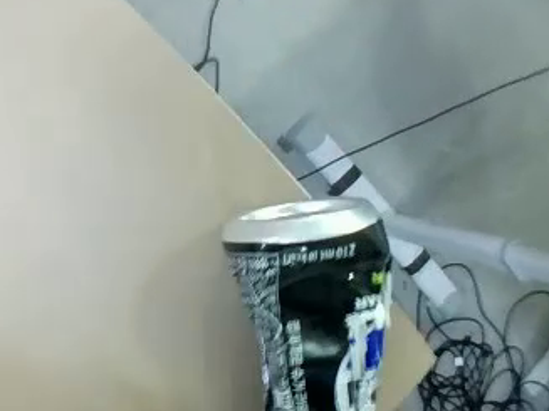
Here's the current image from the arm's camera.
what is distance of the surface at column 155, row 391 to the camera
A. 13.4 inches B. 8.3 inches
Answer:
B
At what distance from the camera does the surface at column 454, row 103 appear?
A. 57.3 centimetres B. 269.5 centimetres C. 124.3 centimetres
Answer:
C
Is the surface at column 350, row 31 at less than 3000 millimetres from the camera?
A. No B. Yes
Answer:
B
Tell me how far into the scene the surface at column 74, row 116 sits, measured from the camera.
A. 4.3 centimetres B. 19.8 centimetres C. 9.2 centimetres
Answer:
B
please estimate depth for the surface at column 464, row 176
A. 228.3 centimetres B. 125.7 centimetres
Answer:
B
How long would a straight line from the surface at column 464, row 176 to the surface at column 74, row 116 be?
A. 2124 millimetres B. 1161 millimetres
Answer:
B
